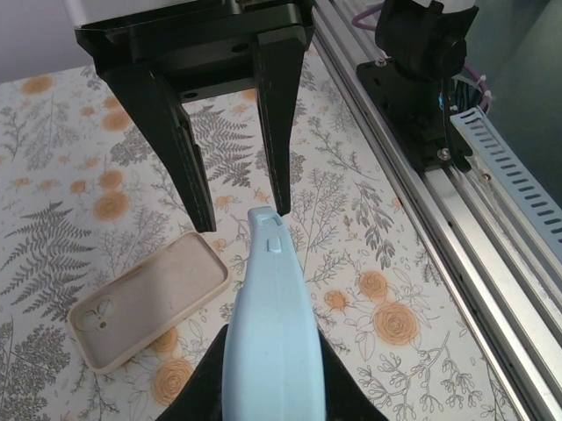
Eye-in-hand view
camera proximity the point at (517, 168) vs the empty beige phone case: empty beige phone case
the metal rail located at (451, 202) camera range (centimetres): 41.9
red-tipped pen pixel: not in view
